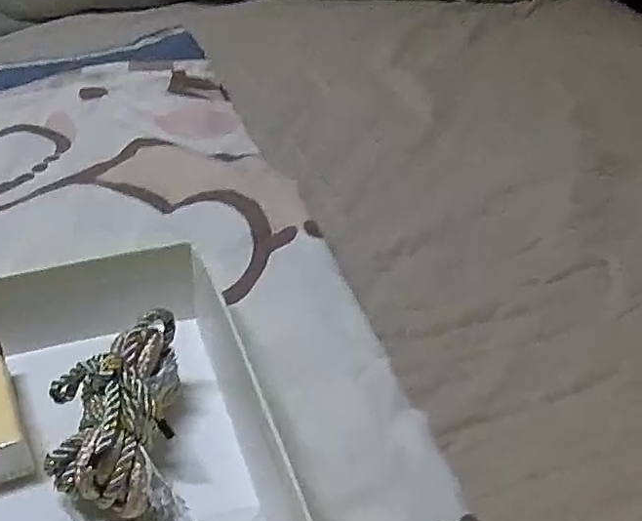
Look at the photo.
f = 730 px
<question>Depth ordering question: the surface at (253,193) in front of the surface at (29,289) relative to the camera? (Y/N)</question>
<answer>N</answer>
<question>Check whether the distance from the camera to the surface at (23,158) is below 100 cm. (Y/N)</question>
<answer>Y</answer>
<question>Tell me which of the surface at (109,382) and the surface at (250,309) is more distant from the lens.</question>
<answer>the surface at (250,309)</answer>
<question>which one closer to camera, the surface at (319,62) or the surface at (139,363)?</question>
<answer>the surface at (139,363)</answer>
